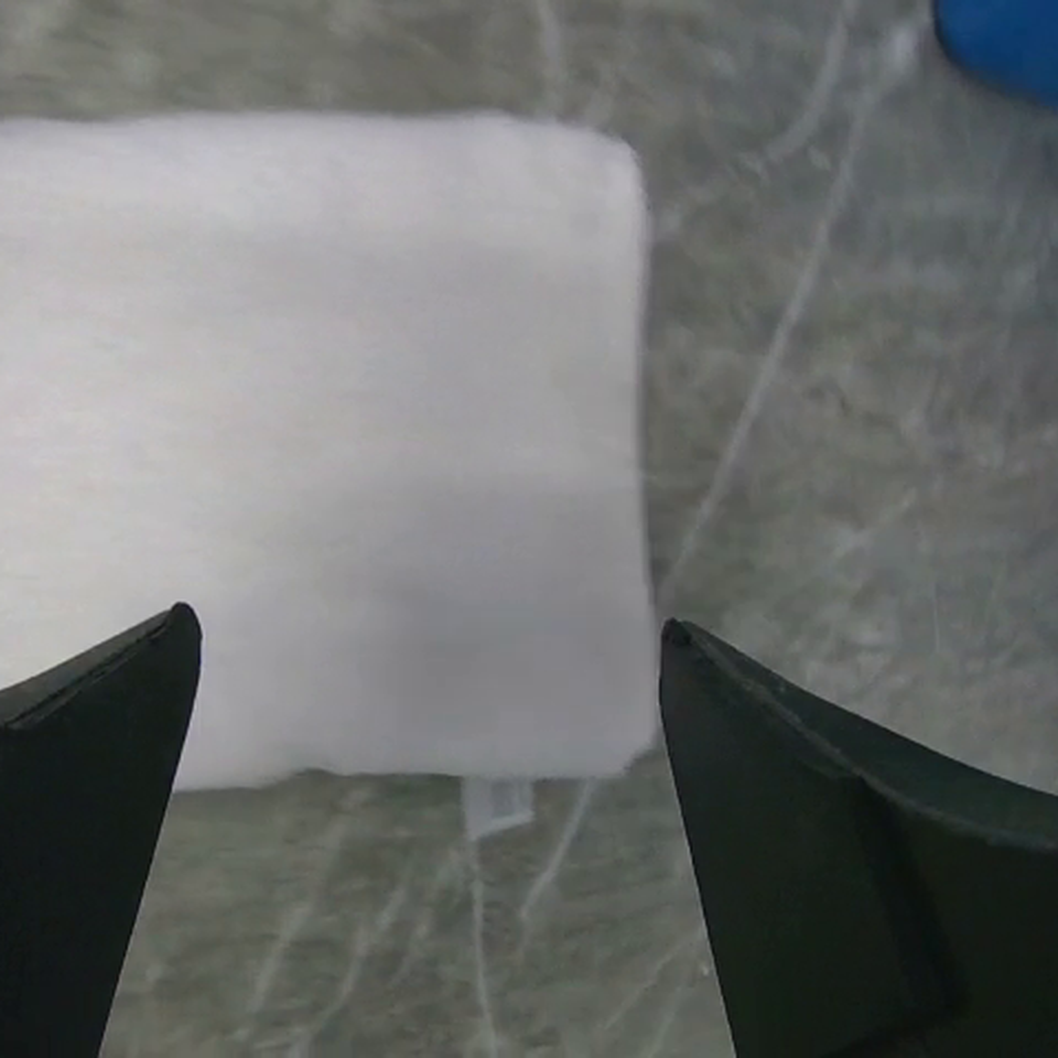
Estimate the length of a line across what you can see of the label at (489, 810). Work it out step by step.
Real size ≈ 2.5 cm
Edges: (463, 810), (532, 810)
Size in pixels = 532 - 463 = 69 px
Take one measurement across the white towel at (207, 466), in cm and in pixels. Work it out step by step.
Real size ≈ 20.3 cm
Edges: (207, 117), (207, 785)
Size in pixels = 785 - 117 = 668 px
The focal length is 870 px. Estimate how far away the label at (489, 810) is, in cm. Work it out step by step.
Depth = focal length · real size / size in pixels = 870 · 2.5 / 69 = 31.5 cm
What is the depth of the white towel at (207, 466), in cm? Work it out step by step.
Depth = focal length · real size / size in pixels = 870 · 20.3 / 668 = 26.4 cm
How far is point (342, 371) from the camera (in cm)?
25.7
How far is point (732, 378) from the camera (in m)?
0.316
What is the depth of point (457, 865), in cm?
30.7
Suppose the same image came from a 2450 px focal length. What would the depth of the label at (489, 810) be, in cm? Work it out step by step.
Depth = focal length · real size / size in pixels = 2450 · 2.5 / 69 = 88.8 cm
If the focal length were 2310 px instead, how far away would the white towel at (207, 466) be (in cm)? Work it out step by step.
Depth = focal length · real size / size in pixels = 2310 · 20.3 / 668 = 70.2 cm
